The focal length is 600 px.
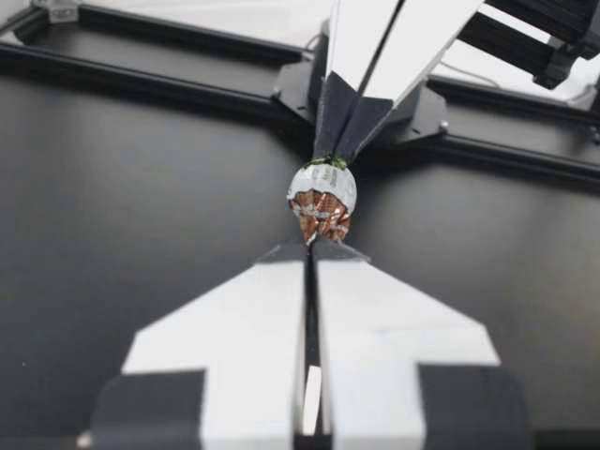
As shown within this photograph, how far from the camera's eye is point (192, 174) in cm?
55.2

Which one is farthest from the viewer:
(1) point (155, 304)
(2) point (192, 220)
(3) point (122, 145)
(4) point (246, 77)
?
(4) point (246, 77)

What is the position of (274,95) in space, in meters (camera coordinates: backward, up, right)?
(-0.650, 0.138, -0.048)

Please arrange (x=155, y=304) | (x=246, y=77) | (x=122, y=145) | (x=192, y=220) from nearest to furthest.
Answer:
(x=155, y=304) < (x=192, y=220) < (x=122, y=145) < (x=246, y=77)

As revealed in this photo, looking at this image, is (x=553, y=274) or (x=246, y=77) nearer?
(x=553, y=274)

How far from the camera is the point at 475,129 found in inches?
28.41

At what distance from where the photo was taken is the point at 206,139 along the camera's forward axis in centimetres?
60.6

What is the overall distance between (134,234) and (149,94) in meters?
0.25

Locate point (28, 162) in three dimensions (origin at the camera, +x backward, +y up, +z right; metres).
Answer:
(-0.529, 0.053, -0.257)

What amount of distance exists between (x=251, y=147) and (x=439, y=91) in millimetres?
313

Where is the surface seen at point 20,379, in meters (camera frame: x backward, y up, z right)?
(-0.354, -0.094, -0.177)

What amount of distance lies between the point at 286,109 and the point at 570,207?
311 mm

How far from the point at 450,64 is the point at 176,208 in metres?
0.52

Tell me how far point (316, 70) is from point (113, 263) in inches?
12.48

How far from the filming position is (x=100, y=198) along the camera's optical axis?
0.50 meters

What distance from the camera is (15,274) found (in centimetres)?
42.0

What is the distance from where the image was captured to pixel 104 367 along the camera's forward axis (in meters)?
0.37

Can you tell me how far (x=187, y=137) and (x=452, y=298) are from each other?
310 millimetres

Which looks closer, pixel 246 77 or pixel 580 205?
pixel 580 205

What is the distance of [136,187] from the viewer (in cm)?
52.3

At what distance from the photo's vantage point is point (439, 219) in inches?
21.74

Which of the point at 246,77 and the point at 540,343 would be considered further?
the point at 246,77

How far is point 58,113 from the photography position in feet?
1.98
